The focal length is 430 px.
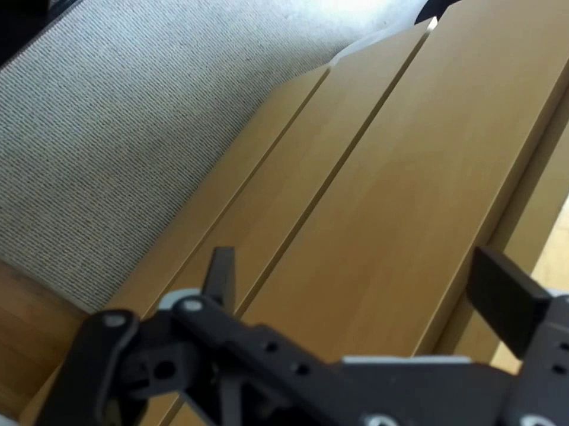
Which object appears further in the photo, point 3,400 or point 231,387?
point 3,400

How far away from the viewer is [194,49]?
0.920 metres

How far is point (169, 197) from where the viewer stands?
898 mm

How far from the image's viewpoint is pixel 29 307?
77.3 centimetres

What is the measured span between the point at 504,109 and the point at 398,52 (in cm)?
27.8

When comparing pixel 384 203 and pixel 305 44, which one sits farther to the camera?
pixel 305 44

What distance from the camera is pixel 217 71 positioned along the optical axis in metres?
0.947

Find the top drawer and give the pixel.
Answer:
(423, 177)

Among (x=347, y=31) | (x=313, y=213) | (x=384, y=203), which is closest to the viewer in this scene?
(x=384, y=203)

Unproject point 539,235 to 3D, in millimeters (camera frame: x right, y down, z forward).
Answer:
(150, 14, 264)

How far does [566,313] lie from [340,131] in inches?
18.42

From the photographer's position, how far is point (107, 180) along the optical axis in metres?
0.835

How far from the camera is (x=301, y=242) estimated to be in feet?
1.457

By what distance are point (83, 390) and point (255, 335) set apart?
0.036 meters

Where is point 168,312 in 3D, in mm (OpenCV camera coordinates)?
(-31, 27, 116)

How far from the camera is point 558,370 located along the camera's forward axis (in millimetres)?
86

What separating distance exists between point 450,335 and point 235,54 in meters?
0.851

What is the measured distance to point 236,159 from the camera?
82.5 centimetres
